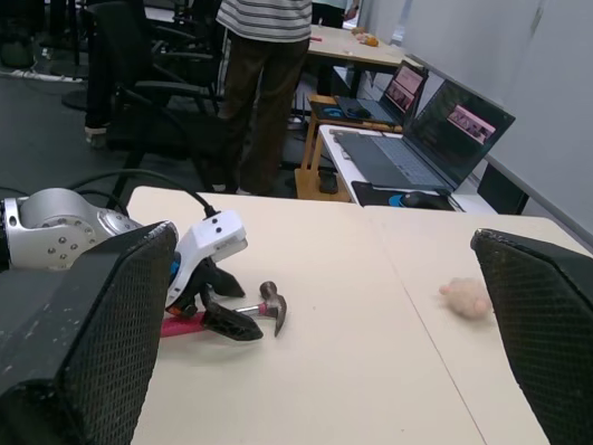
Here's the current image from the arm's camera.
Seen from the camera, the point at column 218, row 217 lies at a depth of forty-four centimetres.
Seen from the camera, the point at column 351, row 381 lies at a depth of forty-five centimetres.
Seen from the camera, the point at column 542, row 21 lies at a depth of one hundred twenty-five centimetres.
